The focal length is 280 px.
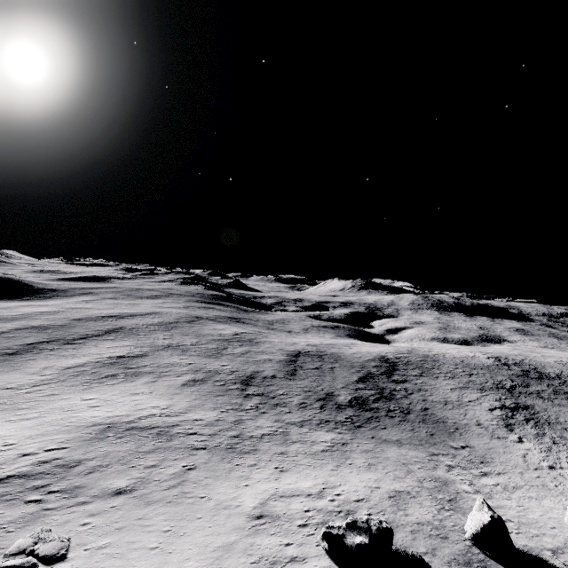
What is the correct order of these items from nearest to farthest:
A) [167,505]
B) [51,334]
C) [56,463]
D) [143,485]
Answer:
1. [167,505]
2. [143,485]
3. [56,463]
4. [51,334]

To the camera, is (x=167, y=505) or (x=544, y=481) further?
(x=544, y=481)

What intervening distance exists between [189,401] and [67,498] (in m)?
17.1

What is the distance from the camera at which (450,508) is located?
63.7 ft

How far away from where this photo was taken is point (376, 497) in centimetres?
1941

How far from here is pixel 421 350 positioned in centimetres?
7331

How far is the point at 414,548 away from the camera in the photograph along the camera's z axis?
14.7m

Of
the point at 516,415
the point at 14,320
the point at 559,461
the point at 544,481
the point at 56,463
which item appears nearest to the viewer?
the point at 56,463

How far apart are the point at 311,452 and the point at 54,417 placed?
76.9 ft

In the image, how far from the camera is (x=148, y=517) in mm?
14398

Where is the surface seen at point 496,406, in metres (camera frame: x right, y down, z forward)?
(31.25, 18.07, 41.75)

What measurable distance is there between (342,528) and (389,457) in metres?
15.3

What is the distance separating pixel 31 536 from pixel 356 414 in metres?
30.8

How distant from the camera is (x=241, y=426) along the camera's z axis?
91.4 ft

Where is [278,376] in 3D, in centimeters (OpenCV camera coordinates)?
(-91, 1456, 4459)

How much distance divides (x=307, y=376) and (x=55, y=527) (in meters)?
36.0

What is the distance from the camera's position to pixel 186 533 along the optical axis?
13.5 metres

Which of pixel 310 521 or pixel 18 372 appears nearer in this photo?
pixel 310 521

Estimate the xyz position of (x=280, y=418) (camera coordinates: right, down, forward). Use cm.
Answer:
(-35, 1498, 3164)

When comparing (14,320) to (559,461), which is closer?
(559,461)

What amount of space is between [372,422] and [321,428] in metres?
7.20

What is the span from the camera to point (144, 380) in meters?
38.7

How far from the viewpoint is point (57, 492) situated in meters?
15.8
